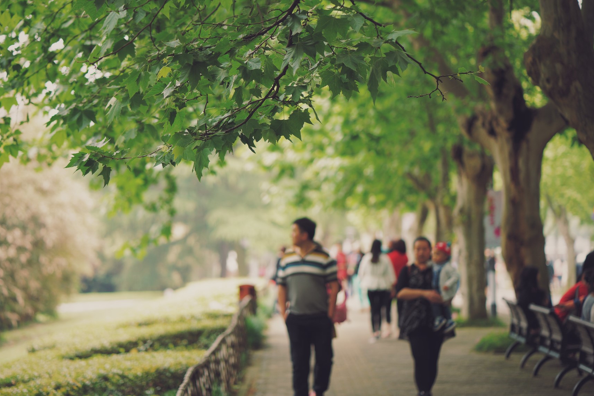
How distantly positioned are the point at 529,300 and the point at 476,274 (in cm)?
599

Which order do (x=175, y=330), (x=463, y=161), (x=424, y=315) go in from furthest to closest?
(x=463, y=161)
(x=175, y=330)
(x=424, y=315)

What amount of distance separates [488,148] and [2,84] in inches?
299

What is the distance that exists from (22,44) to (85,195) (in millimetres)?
21122

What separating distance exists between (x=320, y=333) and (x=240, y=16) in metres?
4.03

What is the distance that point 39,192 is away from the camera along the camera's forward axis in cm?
2432

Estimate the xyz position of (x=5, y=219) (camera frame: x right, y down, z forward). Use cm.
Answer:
(-929, 70, 2208)

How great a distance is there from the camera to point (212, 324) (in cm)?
1249

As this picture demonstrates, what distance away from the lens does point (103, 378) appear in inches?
296

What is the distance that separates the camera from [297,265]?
25.4 feet

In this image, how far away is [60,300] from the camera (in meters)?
26.8

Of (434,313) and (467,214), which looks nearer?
(434,313)

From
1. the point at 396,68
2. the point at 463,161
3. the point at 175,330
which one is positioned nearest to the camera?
the point at 396,68

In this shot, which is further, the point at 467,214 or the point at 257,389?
the point at 467,214

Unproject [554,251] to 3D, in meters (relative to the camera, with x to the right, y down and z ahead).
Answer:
(23.90, 4.99, 65.74)

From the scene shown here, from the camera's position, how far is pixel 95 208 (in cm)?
4588

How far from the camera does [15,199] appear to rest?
72.9 feet

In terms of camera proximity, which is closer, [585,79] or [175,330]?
[585,79]

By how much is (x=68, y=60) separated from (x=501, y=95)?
6529 millimetres

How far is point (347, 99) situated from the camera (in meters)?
4.19

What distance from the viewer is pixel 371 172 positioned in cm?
2073

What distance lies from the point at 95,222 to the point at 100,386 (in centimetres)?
2253

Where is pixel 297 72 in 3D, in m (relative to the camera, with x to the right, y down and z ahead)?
(0.00, -0.82, 4.60)
